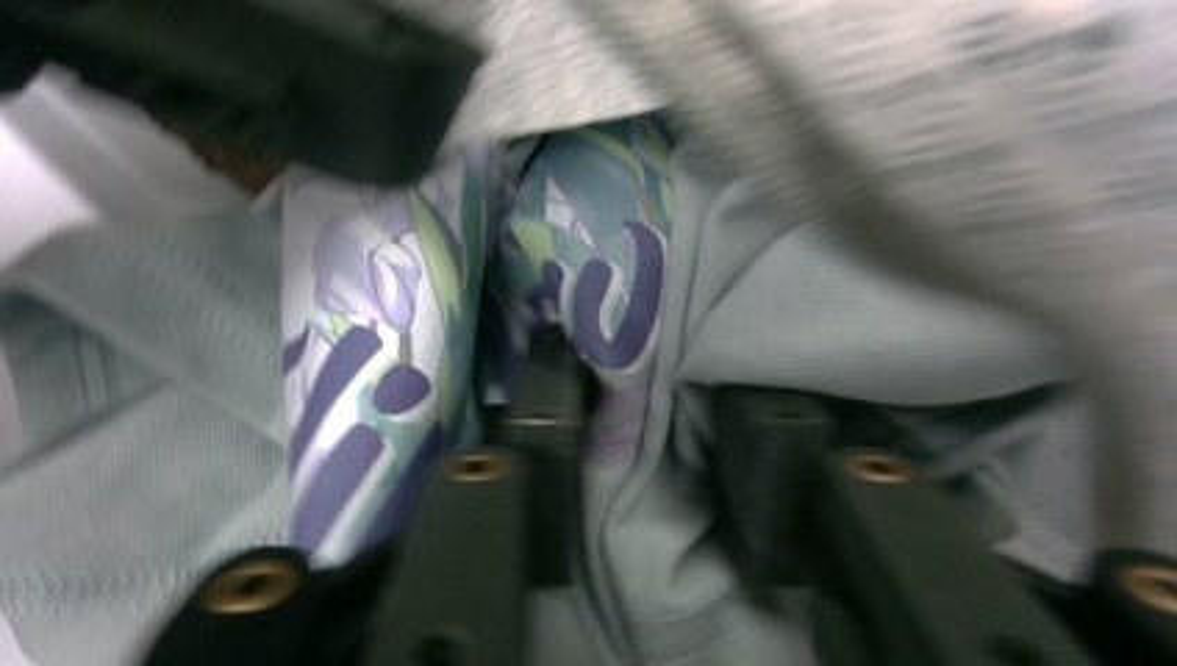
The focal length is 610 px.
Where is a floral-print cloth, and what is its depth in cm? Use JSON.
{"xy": [367, 376], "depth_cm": 7.3}
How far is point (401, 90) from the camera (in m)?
0.06
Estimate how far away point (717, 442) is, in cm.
8.2
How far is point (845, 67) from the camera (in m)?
0.06
